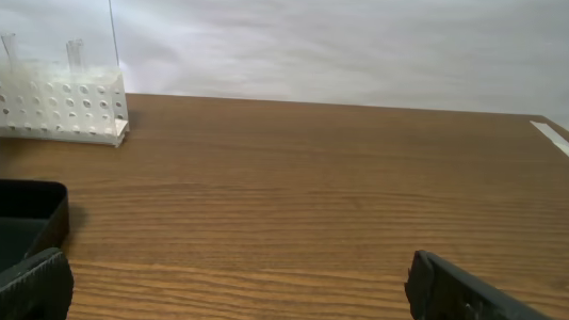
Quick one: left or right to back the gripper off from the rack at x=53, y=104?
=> Right.
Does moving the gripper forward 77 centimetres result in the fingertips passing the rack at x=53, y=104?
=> Yes.
